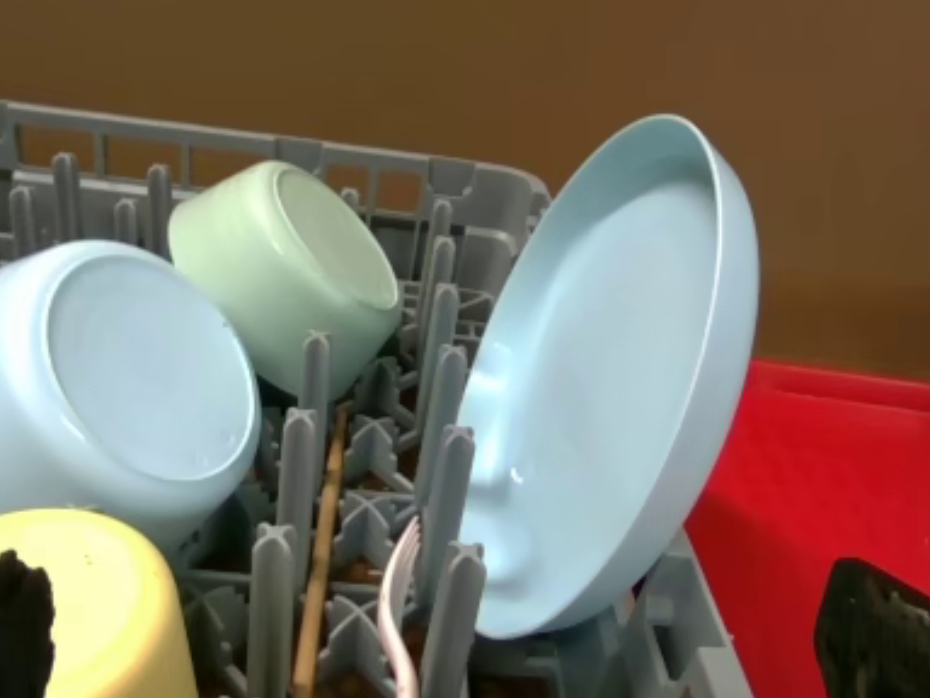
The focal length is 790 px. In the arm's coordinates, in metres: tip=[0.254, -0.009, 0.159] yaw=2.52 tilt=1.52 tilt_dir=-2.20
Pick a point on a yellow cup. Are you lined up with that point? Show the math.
Yellow cup: at (95, 611)
Spot straight below the gripper: below the picture
Gap right in the picture: about -0.057 m
Gap up in the picture: about 0.038 m
Picture right, in the arm's axes = (cos(yaw), sin(yaw)) = (cos(2.52), sin(2.52)) = (-0.813, 0.582)
Picture up, in the arm's axes = (-sin(yaw), cos(yaw)) = (-0.582, -0.813)
Move = gap right * picture right + gap up * picture up = -0.057 * (-0.813, 0.582) + 0.038 * (-0.582, -0.813) = (0.024, -0.064) m
New position = tip + move = (0.254, -0.009) + (0.024, -0.064) = (0.278, -0.073) m
Length of the move = sqrt(0.024^2 + (-0.064)^2) = 0.068 m
Lined up (within 0.02 m)? 0.068 >= 0.02, so no
